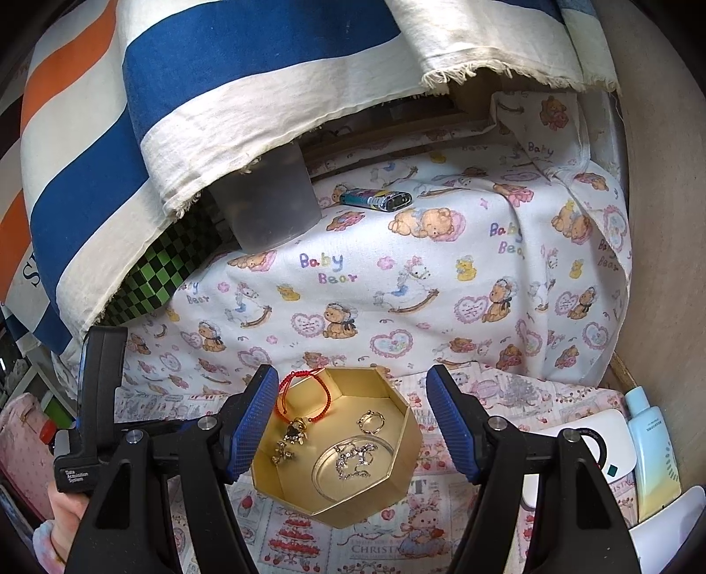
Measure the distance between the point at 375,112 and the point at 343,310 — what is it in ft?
0.88

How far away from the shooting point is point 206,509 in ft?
0.13

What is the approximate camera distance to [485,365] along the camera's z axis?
0.22 metres

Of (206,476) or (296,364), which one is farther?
(296,364)

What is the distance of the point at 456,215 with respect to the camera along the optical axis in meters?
0.16

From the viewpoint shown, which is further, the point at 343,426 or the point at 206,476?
the point at 343,426

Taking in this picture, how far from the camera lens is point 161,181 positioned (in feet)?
0.34

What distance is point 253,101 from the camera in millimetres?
104

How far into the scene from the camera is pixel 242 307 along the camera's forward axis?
215mm

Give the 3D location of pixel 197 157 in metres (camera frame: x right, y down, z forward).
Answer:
(-0.075, -0.067, 0.102)

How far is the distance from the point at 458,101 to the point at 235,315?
13.19 inches

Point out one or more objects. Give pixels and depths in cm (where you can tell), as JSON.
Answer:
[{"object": "lighter", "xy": [377, 199], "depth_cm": 18.5}, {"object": "striped cloth", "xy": [177, 88]}, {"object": "red cord bracelet", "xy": [300, 389]}, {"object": "box", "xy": [397, 481], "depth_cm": 13.1}, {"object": "pale bottle", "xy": [651, 451]}, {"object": "grey tub", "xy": [269, 208], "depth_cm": 18.8}]

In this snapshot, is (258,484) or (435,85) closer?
(435,85)

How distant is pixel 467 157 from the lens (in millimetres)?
224

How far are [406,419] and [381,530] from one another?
0.08 metres

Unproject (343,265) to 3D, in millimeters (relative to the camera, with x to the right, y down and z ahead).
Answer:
(-6, -21, 179)

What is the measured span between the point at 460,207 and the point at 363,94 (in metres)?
0.10

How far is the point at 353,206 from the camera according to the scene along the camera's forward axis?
0.22 m
